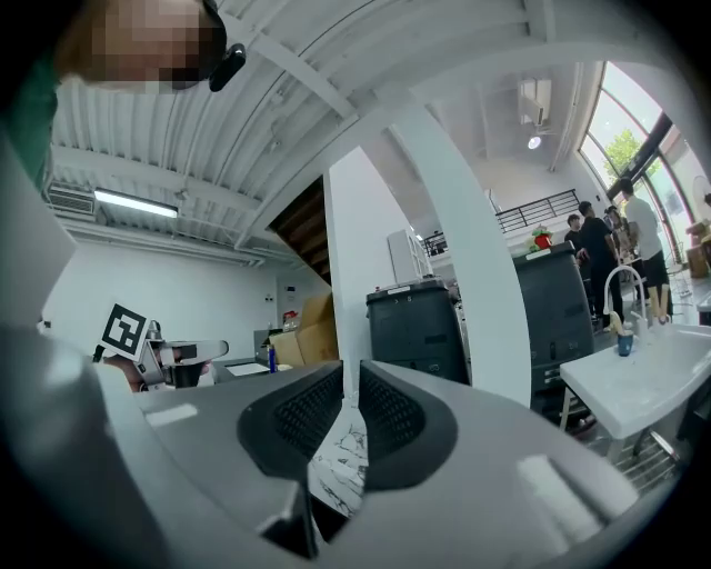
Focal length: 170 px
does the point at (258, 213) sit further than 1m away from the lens yes
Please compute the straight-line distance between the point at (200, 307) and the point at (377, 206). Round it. 3.5m
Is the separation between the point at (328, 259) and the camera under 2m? no
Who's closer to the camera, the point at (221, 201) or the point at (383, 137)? the point at (221, 201)
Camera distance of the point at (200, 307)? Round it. 2.4m
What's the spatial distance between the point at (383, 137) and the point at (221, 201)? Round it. 4.6m
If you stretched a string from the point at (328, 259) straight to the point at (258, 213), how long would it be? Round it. 1.3m
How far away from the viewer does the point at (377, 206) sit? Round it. 2.2m
